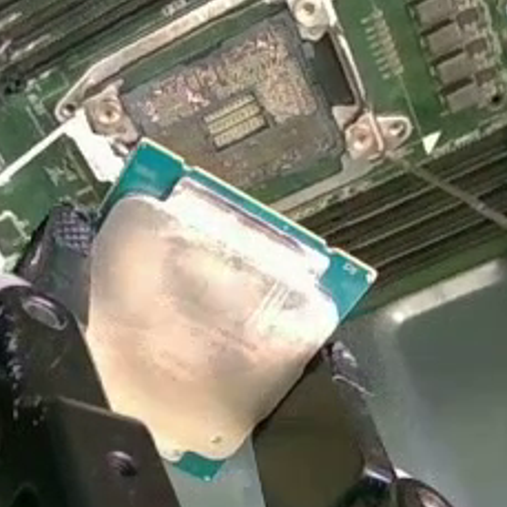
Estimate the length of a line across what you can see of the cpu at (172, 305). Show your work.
Real span ≈ 4.0 cm
Edges: (92, 257), (295, 379)
Apparent span = √((295 - 92)² + (379 - 257)²) = 237 px
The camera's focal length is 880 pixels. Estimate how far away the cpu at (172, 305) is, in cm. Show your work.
Depth = focal length · real span / apparent span = 880 · 4.0 / 237 = 14.9 cm
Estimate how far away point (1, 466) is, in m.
0.097
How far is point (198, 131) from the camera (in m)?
0.291
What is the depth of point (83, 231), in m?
0.140
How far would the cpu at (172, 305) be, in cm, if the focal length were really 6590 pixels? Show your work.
Depth = focal length · real span / apparent span = 6590 · 4.0 / 237 = 111.2 cm
